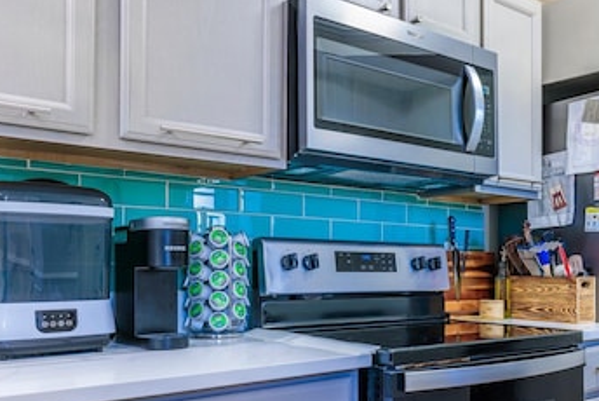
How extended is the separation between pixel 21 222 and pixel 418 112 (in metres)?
1.13

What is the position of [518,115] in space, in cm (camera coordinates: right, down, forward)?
(83, -32, 230)

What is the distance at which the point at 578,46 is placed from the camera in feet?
7.84

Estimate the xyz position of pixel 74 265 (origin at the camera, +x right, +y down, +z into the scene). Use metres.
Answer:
(-0.51, 0.15, 1.50)

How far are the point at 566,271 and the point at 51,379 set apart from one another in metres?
1.76

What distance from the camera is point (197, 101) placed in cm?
161

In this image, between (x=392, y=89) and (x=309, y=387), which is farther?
(x=392, y=89)

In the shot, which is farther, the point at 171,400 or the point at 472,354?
the point at 472,354

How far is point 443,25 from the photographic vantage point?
2082mm

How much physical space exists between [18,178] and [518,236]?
6.01ft

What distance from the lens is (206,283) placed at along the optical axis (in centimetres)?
176

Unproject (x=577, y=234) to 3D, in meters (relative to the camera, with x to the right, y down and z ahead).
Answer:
(1.07, 0.13, 2.29)

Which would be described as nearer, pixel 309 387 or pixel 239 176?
pixel 309 387

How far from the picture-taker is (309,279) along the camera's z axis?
1.92 m

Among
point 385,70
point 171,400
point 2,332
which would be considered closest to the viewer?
point 171,400

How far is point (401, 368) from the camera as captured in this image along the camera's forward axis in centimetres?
137

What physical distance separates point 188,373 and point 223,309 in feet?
1.86

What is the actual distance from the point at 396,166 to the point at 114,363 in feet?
3.22

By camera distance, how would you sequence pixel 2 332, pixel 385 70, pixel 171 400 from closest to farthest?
pixel 171 400 < pixel 2 332 < pixel 385 70

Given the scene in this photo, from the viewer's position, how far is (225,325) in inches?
68.6

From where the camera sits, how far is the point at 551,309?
87.1 inches

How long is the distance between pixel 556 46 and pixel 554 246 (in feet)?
2.71

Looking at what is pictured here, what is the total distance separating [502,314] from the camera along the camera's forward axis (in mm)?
2349
